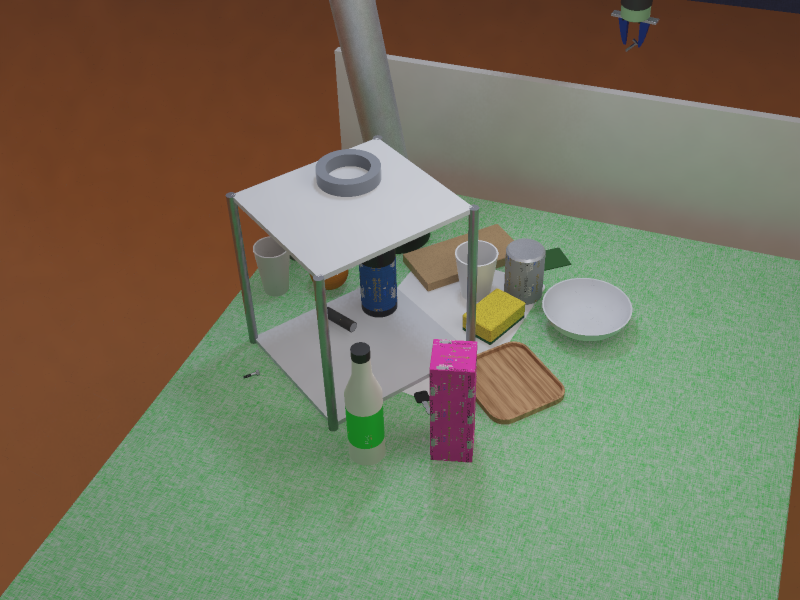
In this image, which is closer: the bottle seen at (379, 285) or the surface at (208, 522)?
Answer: surface at (208, 522)
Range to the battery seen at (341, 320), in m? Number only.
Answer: 1.88
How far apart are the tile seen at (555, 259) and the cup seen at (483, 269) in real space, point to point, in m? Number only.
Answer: 0.22
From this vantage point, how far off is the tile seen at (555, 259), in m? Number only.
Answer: 2.05
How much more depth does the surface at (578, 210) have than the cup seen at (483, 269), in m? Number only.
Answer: 0.34
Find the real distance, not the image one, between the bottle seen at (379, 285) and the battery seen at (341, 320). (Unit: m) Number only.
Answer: 0.10
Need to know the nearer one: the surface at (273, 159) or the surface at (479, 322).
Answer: surface at (479, 322)
